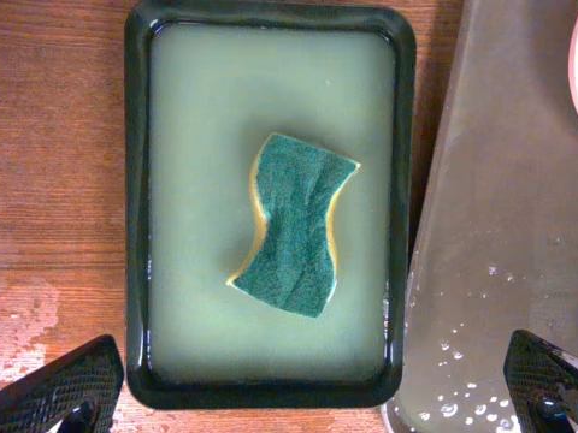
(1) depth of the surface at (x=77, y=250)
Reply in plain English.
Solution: 301 millimetres, roughly.
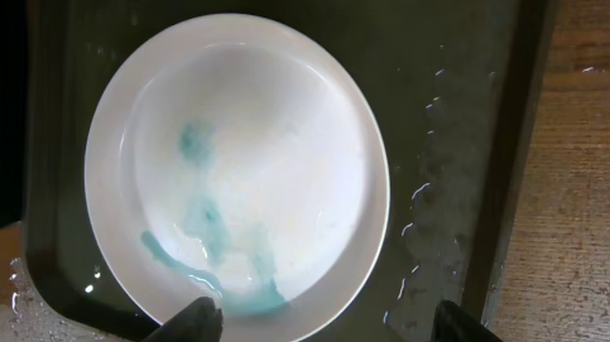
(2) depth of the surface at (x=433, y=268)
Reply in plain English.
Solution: 214 millimetres, roughly.
